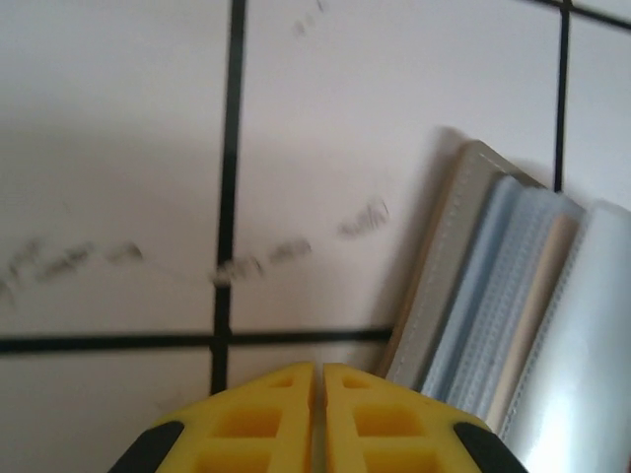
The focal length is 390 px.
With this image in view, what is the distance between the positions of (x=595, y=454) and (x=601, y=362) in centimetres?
2.3

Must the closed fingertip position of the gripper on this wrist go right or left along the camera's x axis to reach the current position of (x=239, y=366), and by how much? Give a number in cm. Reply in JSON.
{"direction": "left", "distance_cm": 1.9}

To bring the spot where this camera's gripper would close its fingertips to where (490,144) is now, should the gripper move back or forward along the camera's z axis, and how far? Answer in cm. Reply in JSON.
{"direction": "forward", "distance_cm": 1.7}

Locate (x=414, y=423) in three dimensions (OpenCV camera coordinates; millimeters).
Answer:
(18, 32, 67)

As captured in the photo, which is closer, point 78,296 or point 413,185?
point 78,296

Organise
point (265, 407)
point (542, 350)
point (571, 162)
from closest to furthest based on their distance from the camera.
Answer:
point (265, 407), point (542, 350), point (571, 162)

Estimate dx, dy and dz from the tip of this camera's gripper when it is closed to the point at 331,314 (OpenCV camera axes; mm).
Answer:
(3, -15, 3)

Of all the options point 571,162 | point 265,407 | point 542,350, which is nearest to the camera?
point 265,407

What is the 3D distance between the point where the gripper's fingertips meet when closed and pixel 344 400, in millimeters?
23

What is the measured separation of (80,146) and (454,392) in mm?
100

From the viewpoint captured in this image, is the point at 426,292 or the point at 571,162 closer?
the point at 426,292

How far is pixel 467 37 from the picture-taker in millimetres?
108

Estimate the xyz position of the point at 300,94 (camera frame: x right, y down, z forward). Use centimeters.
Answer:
(-0.3, -3.5, 9.3)

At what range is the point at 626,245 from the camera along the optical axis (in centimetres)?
9.5

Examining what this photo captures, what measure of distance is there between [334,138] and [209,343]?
0.186ft

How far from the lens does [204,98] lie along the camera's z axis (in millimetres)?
86

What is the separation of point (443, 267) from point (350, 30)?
0.065 m

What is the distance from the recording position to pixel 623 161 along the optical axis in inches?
5.05

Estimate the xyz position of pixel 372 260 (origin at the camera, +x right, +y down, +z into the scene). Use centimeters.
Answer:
(1.5, 0.6, 10.0)

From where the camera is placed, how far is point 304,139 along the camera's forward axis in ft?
0.308

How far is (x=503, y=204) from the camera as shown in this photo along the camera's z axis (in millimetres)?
98

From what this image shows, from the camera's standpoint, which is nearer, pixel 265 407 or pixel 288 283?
pixel 265 407

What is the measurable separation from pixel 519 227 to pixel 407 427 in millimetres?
57

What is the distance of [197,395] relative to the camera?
0.284 feet

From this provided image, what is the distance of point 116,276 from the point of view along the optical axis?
0.267 ft

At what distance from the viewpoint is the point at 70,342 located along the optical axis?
3.10 inches

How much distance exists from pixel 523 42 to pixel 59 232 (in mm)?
132
